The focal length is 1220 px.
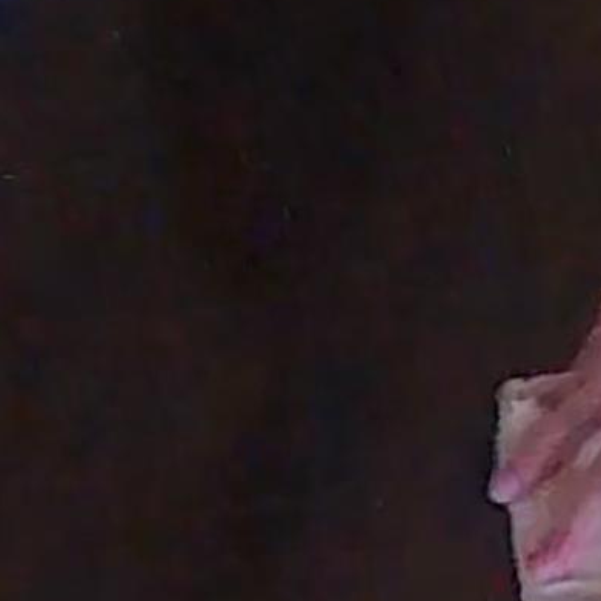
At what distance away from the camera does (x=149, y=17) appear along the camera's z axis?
81.8 cm

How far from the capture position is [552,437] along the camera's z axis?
21.11 inches

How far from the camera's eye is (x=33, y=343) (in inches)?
28.00

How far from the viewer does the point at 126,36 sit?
2.646 ft

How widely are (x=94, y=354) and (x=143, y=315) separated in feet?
0.144

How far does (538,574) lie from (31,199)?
389 mm

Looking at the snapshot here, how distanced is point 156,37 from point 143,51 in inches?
0.59

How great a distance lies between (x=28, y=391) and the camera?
2.318ft

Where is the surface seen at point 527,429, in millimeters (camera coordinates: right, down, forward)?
(102, 58, 547)

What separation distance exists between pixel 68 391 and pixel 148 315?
0.239 ft

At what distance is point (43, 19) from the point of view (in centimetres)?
76.8

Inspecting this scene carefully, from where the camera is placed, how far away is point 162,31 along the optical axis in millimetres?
825

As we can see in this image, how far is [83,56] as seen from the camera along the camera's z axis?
0.788 m

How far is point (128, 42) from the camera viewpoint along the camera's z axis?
31.78 inches

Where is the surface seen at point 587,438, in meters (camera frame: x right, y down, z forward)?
(0.123, 0.059, 0.524)

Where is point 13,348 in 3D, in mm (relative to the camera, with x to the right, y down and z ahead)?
(-162, 26, 707)
